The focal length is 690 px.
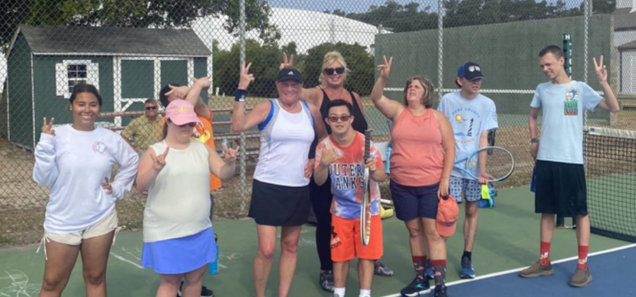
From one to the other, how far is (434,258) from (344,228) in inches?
32.2

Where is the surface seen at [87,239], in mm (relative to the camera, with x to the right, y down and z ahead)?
(-1375, 543, 4135)

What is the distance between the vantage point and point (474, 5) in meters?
14.6

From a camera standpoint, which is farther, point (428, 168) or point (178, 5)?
point (178, 5)

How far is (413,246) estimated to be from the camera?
5.53 meters

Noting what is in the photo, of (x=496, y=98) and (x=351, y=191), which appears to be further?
(x=496, y=98)

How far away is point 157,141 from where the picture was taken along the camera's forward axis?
6.06m

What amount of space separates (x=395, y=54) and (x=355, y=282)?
1914 centimetres

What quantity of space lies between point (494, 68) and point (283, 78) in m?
19.6

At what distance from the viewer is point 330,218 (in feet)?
18.5

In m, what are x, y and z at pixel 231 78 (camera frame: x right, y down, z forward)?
(-1.64, -1.33, 13.21)

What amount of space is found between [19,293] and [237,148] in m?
2.49

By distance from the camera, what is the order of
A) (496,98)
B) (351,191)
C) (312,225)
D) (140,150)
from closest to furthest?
(351,191) < (140,150) < (312,225) < (496,98)

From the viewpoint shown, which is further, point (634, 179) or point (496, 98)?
point (496, 98)

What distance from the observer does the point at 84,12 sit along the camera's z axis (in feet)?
44.0

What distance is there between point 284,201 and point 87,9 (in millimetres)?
9754

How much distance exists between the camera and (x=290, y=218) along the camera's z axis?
4919mm

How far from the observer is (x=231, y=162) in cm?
414

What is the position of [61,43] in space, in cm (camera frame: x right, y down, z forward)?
(-537, -220, 1458)

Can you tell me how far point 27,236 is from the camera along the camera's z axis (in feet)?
23.8

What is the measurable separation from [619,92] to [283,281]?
28.1 meters

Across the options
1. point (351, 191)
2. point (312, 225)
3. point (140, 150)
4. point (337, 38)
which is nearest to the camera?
point (351, 191)

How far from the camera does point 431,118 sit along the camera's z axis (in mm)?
5297
